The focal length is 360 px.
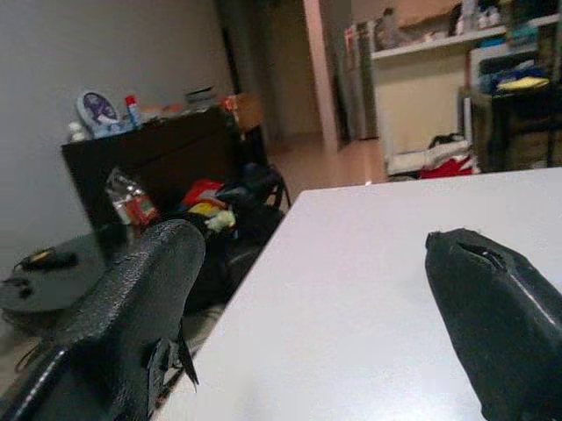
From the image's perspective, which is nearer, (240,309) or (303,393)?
(303,393)

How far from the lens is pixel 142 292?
6.9cm

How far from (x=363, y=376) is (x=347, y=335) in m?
0.050

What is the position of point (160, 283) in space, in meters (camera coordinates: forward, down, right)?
(0.075, 0.015, -0.026)

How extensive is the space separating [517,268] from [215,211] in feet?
4.998

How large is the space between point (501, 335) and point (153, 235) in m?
0.074

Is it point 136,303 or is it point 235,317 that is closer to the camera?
point 136,303

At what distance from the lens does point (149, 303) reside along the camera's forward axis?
70 mm

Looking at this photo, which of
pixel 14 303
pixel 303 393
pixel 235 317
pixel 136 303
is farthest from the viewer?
pixel 14 303

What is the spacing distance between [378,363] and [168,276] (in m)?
0.272

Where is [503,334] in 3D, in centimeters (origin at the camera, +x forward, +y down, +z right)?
(7.0, 2.4, 4.3)

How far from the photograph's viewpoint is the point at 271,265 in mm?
486

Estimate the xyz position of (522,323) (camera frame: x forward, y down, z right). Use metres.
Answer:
(0.065, 0.021, 0.043)

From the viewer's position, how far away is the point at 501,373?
0.070 metres

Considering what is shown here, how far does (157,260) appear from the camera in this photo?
7.3cm

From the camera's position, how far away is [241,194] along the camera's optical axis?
1.248m

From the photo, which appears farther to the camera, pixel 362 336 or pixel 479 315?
pixel 362 336

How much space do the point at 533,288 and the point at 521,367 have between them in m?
0.015

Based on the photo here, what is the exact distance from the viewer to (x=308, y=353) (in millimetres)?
324

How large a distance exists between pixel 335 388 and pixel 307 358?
0.040m

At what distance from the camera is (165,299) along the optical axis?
76 millimetres

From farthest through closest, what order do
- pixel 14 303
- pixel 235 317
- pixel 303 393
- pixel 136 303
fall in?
pixel 14 303
pixel 235 317
pixel 303 393
pixel 136 303

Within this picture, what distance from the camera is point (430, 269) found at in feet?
0.319
